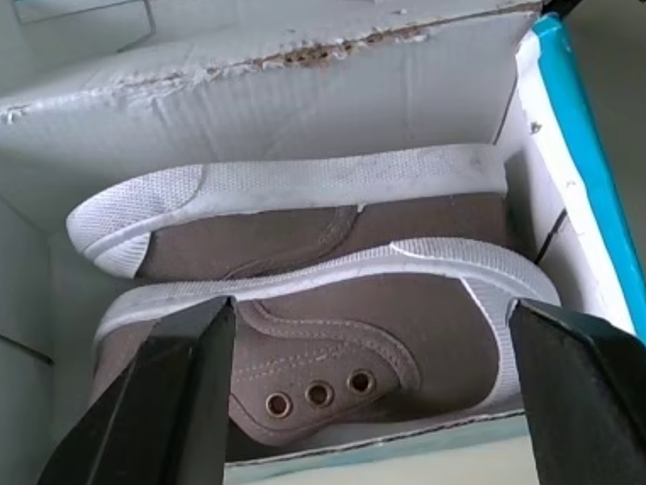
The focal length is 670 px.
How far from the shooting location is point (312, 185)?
0.233m

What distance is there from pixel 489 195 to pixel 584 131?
0.043m

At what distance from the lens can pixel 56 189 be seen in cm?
26.2

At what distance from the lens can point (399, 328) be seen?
198 millimetres

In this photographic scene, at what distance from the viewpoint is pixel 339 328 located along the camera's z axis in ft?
0.667

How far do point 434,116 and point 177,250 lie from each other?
4.00 inches

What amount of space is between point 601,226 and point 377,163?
7.9cm

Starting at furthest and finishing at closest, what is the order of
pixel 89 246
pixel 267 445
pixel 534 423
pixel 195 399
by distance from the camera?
pixel 89 246 → pixel 267 445 → pixel 534 423 → pixel 195 399

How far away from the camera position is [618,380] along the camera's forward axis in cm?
7.2

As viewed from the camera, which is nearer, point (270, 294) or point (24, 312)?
point (270, 294)

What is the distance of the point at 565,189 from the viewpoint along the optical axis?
0.654ft

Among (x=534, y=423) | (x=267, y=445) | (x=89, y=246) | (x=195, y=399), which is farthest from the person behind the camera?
(x=89, y=246)

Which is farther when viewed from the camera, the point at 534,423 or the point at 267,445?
the point at 267,445

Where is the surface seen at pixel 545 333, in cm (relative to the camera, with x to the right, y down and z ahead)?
(3.0, 1.2, 9.1)

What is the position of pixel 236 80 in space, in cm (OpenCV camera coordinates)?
(-2.8, -5.2, 22.0)

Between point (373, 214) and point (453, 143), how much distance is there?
0.045 metres

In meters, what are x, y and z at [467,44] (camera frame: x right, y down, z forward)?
(0.046, -0.063, 0.218)

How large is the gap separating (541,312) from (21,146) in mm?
205

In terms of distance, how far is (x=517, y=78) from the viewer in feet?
0.726

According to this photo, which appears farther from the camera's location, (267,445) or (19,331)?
(19,331)

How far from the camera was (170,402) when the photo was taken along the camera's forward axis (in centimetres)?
6.9

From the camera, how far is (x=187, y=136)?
237 millimetres

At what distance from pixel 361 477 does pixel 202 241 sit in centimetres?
10.5
